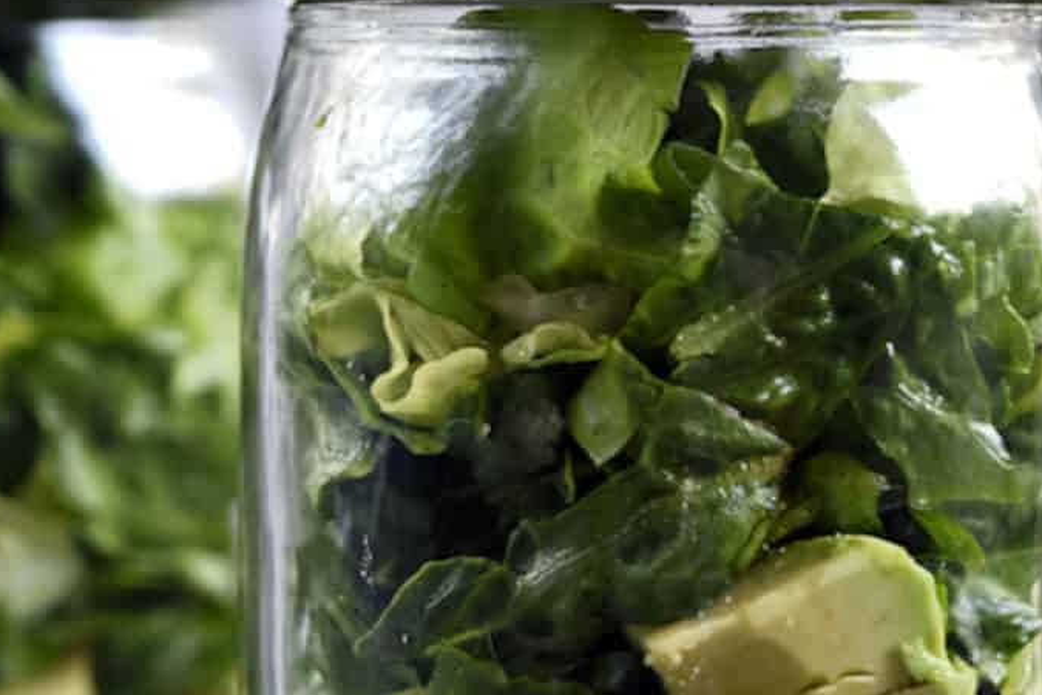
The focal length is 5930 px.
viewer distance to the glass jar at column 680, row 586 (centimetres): 64.9
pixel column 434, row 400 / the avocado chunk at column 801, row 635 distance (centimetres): 4.9
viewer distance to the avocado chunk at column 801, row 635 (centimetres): 65.1
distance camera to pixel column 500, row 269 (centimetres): 65.3
